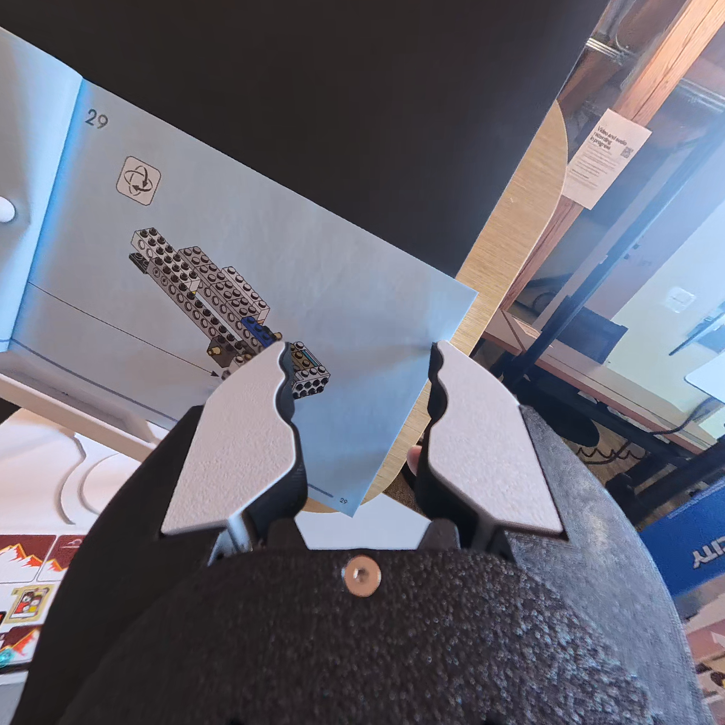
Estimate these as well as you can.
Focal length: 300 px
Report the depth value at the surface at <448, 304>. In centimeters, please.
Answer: 13.8 cm
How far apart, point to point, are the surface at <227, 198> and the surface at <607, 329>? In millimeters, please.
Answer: 2404 mm
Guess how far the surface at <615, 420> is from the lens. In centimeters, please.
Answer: 141.1 cm
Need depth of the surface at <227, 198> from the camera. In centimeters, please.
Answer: 13.3 cm
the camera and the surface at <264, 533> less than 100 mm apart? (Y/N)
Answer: Y
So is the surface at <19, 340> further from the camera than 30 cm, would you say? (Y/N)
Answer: N
